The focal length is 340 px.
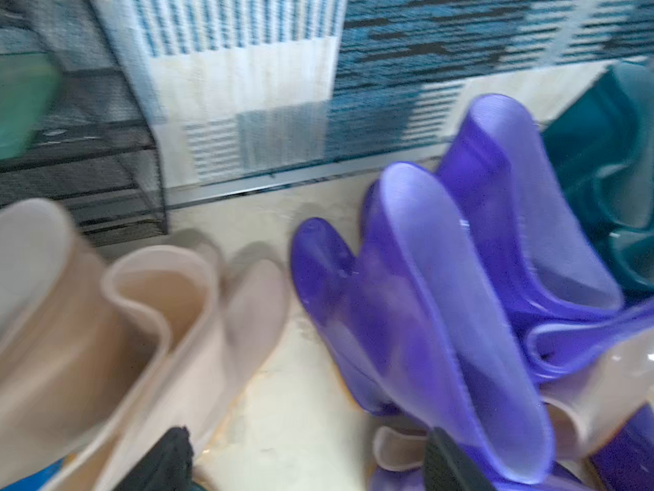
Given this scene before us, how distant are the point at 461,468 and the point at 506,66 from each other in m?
0.561

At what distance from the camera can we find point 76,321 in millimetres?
197

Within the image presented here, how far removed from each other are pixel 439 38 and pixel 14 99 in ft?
1.407

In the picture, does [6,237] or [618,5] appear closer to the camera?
[6,237]

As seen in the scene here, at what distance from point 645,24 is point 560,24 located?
158 millimetres

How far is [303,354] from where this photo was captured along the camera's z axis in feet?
1.411

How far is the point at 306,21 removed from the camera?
0.365 m

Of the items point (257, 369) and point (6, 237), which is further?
point (257, 369)

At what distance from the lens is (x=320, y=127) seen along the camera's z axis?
498mm

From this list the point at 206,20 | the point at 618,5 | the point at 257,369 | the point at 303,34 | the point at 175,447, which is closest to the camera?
the point at 175,447

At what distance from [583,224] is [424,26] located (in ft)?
0.943

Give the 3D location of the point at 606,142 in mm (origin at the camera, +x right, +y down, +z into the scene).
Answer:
(225, -77, 291)

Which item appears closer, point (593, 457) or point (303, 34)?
point (303, 34)

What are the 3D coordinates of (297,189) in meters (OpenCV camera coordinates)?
(-0.047, -0.080, 0.532)

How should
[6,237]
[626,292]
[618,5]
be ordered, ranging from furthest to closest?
[618,5]
[626,292]
[6,237]

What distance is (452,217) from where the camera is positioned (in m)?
0.214

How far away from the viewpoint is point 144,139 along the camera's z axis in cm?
41.1

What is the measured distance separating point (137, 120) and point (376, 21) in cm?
29.0

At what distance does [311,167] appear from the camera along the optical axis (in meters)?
0.556

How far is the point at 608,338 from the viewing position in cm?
20.4

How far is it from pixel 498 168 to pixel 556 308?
92mm

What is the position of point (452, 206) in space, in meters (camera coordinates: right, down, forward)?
(0.076, -0.022, 0.216)

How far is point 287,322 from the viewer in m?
0.442
